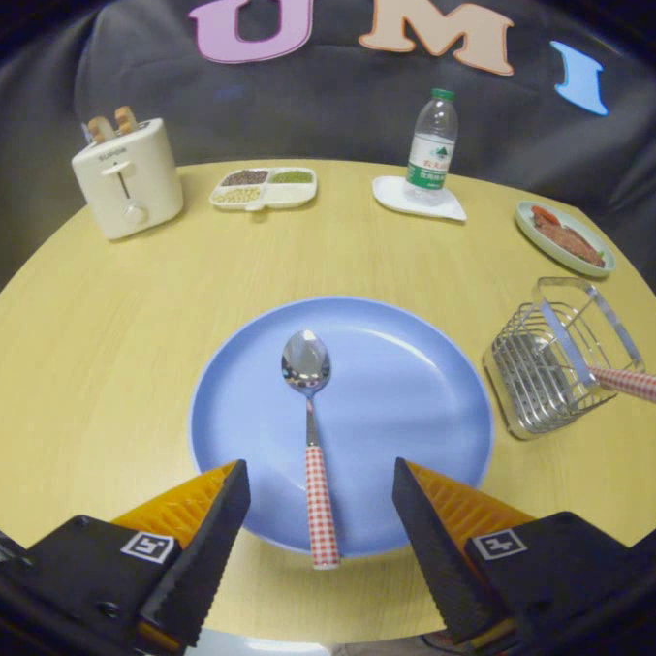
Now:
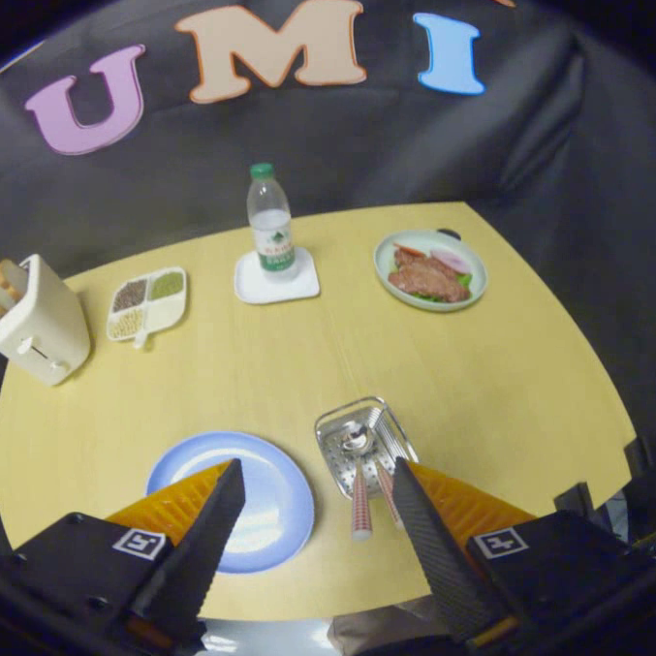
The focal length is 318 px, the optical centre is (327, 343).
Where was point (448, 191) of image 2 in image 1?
[567, 192]
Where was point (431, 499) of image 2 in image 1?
on the gripper
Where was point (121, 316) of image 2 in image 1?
[231, 189]
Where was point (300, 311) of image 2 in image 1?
[442, 229]
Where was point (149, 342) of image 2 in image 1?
[261, 214]
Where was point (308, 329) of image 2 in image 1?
[455, 246]
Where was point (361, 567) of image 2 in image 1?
hidden
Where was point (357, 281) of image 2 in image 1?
[498, 226]
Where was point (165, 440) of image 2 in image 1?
[251, 310]
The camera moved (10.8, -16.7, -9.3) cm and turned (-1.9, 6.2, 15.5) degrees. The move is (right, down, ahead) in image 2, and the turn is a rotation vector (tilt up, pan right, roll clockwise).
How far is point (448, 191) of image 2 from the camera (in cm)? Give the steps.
In image 1: (567, 192)
Lens distortion: too large to triangulate
Estimated depth ~ 67.7 cm
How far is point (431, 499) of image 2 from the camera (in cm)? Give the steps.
In image 1: it moves with the camera, so can't triangulate
Estimated depth ~ 10.1 cm
